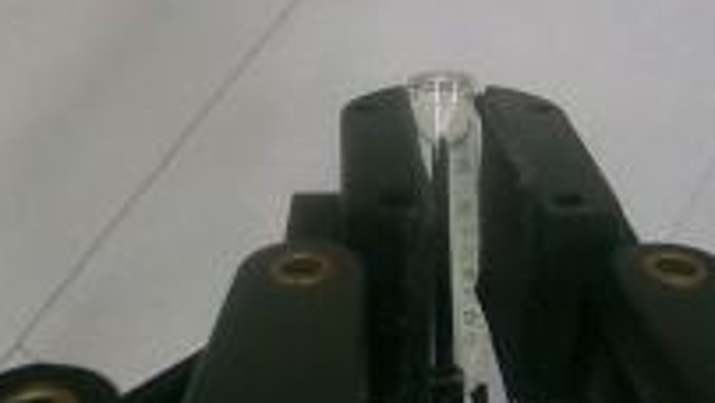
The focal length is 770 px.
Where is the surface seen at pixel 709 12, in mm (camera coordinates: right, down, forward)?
(79, -42, 169)

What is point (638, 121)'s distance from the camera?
0.159 m

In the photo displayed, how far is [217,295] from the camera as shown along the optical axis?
0.147 meters

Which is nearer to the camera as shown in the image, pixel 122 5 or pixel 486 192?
pixel 486 192

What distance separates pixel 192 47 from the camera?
6.50 inches

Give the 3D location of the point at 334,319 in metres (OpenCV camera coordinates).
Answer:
(-0.002, 0.011, 0.071)

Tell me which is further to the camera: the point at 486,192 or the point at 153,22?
the point at 153,22

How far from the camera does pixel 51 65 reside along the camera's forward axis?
0.537ft

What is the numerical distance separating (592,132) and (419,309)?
0.086 meters

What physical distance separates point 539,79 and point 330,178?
0.163 ft

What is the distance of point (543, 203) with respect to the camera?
0.082 metres

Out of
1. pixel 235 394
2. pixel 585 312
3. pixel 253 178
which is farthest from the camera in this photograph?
pixel 253 178

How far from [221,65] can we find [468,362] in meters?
0.095

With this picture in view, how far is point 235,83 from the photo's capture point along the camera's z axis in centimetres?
16.2

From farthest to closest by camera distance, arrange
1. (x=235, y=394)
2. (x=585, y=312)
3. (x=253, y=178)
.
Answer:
(x=253, y=178)
(x=585, y=312)
(x=235, y=394)

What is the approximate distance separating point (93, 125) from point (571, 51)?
101 mm

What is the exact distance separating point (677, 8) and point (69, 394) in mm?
153

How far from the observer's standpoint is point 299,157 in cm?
15.7

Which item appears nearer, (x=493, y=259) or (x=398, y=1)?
(x=493, y=259)

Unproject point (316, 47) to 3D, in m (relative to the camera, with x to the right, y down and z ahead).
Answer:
(-0.008, -0.033, 0.165)

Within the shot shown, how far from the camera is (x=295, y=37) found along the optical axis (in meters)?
0.166

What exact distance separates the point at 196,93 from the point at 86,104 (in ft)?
0.073

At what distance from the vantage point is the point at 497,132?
0.317 feet
